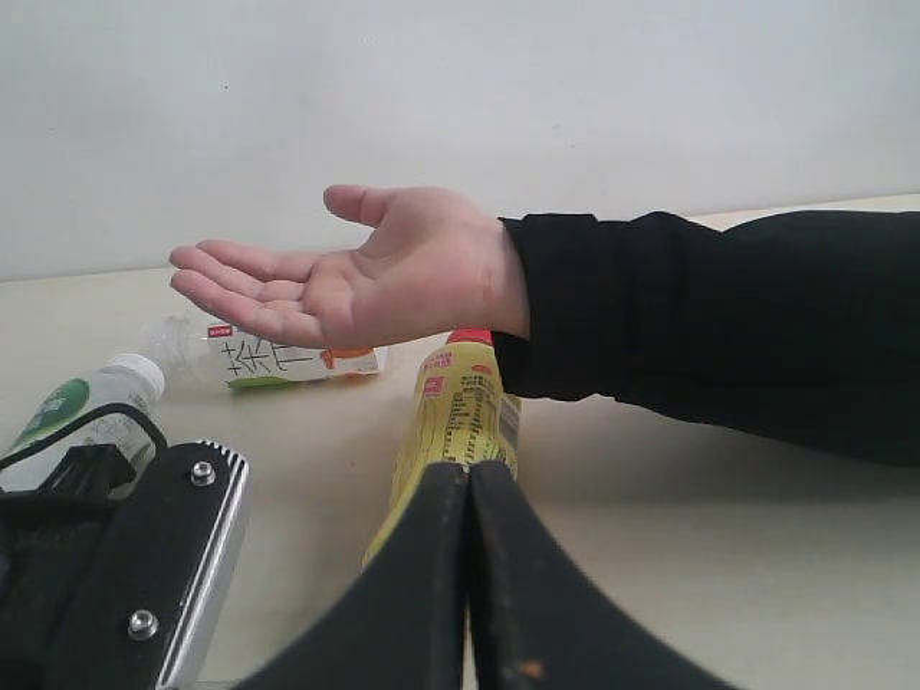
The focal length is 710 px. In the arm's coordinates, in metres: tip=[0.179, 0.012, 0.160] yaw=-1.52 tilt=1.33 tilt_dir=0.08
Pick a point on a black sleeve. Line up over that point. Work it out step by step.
Black sleeve: pixel (762, 327)
Going straight down, the gripper lands: below the image
Error right in the image: about 0.114 m
Error up in the image: about 0.148 m
Image right, in the arm's axes = (cos(yaw), sin(yaw)) = (cos(-1.52), sin(-1.52)) = (0.051, -0.999)
Image up, in the arm's axes = (-sin(yaw), cos(yaw)) = (0.999, 0.051)
Move = error right * image right + error up * image up = 0.114 * (0.051, -0.999) + 0.148 * (0.999, 0.051) = (0.154, -0.106) m
New position = tip + move = (0.179, 0.012) + (0.154, -0.106) = (0.333, -0.094) m
Distance to move = sqrt(0.154^2 + (-0.106)^2) = 0.187 m
Lined up to begin with (within 0.02 m)? 0.187 >= 0.02, so no
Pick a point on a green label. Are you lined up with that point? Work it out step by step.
Green label: pixel (62, 406)
Going straight down, the gripper lands: below the image
Error right in the image: about -0.238 m
Error up in the image: about 0.228 m
Image right, in the arm's axes = (cos(yaw), sin(yaw)) = (cos(-1.52), sin(-1.52)) = (0.051, -0.999)
Image up, in the arm's axes = (-sin(yaw), cos(yaw)) = (0.999, 0.051)
Move = error right * image right + error up * image up = -0.238 * (0.051, -0.999) + 0.228 * (0.999, 0.051) = (0.216, 0.249) m
New position = tip + move = (0.179, 0.012) + (0.216, 0.249) = (0.395, 0.261) m
Distance to move = sqrt(0.216^2 + 0.249^2) = 0.330 m
Lined up (within 0.02 m)? 0.330 >= 0.02, so no
